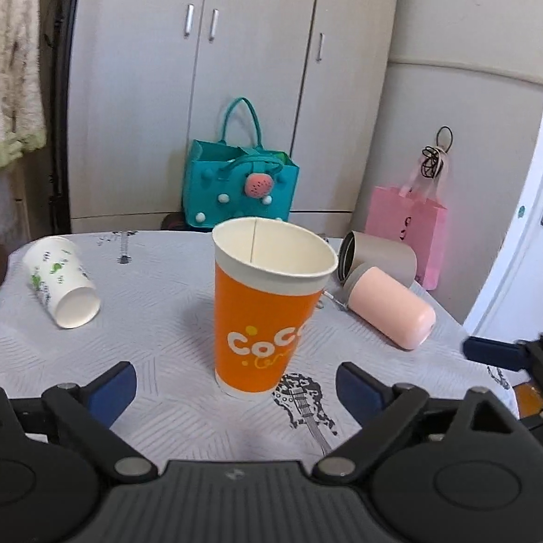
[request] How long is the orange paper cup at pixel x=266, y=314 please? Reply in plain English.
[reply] About 0.138 m, I think.
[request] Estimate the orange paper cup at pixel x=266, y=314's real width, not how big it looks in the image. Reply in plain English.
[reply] It measures about 0.074 m.
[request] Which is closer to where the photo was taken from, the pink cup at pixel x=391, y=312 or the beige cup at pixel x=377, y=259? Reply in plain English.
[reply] The pink cup is nearer the lens.
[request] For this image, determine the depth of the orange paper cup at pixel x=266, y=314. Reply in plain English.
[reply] About 0.229 m.
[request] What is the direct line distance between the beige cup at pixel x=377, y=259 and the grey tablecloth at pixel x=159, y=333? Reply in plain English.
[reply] Best guess: 0.296 m.
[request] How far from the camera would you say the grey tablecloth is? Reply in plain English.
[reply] Roughly 0.342 m from the viewpoint.
